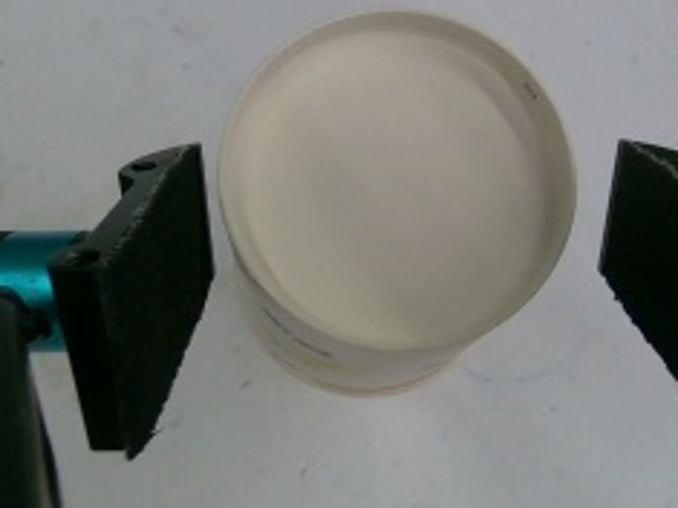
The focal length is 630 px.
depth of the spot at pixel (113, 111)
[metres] 0.290
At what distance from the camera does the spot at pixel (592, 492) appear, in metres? 0.262
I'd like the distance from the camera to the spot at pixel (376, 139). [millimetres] 101
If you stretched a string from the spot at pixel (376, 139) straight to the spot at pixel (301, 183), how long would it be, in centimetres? 1.4
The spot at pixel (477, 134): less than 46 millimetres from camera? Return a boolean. false
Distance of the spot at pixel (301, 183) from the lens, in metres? 0.101
